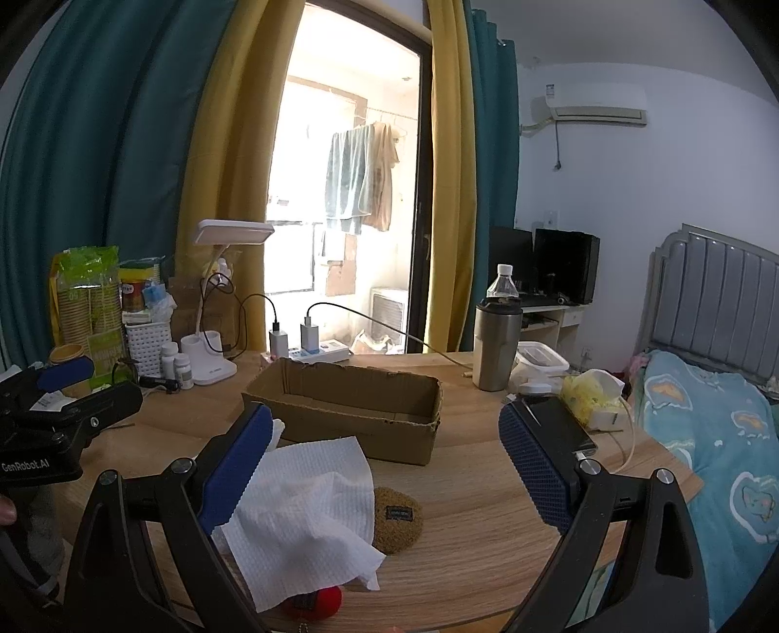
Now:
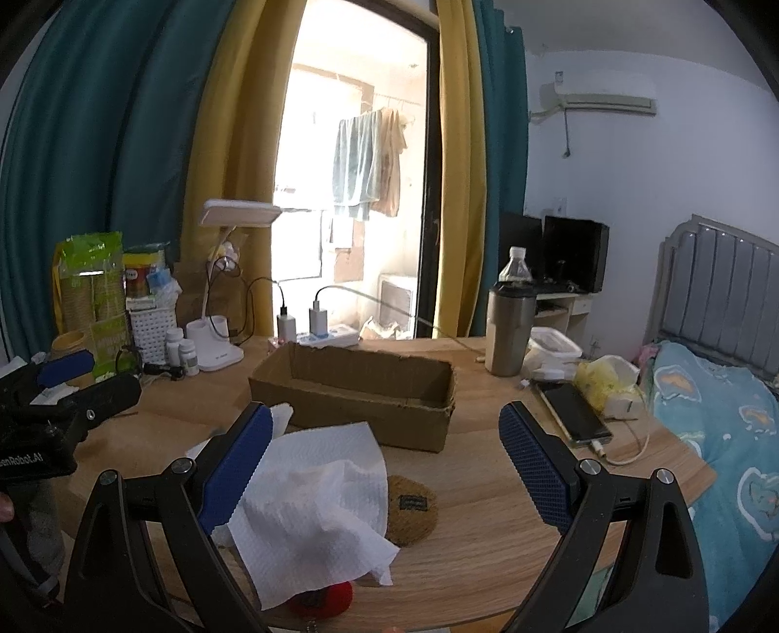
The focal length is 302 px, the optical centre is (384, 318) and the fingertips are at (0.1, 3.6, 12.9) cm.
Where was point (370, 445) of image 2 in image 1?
[358, 458]
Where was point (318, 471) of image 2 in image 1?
[308, 483]
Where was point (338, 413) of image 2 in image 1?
[328, 427]
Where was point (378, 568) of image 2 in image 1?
[365, 574]
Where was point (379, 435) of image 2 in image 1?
[367, 449]
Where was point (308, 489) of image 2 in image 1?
[299, 500]
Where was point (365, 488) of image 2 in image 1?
[353, 499]
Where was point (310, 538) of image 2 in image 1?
[301, 546]
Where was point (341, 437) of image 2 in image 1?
[330, 451]
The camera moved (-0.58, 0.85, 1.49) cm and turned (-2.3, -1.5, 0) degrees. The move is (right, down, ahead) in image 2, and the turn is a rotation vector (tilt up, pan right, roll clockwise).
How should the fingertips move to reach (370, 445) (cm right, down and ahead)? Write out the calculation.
Same point in image 1: (358, 458)
Lens distortion: small
With the camera's turn undone = (358, 458) rotated by (2.3, 1.5, 0) degrees = (366, 443)
Disparity in x = 366 - 370 = -4 px, too small to triangulate
Estimated depth: about 28.5 cm
Right of the camera: about -1.5 cm
Down from the camera: about 12.8 cm
Offset = (right, down, depth) - fingertips = (-1.5, 12.8, 28.5) - (0.1, 3.6, 12.9) = (-1.6, 9.2, 15.6) cm
Between the fingers? no
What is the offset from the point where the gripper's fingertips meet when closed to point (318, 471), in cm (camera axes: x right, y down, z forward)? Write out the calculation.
Same point in image 1: (308, 483)
Lens distortion: too large to triangulate
Estimated depth: about 23.9 cm
Right of the camera: about -5.9 cm
Down from the camera: about 13.6 cm
Offset = (right, down, depth) - fingertips = (-5.9, 13.6, 23.9) - (0.1, 3.6, 12.9) = (-6.0, 10.0, 11.0) cm
Between the fingers? no
